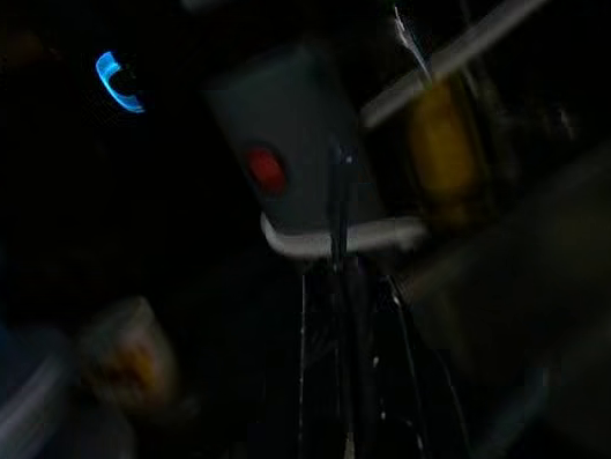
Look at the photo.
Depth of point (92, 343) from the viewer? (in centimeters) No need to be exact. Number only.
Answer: 43
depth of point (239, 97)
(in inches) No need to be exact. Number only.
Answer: 15
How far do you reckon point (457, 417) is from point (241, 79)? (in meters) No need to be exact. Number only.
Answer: 0.35
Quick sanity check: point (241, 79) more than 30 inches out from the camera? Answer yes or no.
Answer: No.
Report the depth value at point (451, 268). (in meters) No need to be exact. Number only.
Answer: 0.48
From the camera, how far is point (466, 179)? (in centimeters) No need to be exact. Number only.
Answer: 50
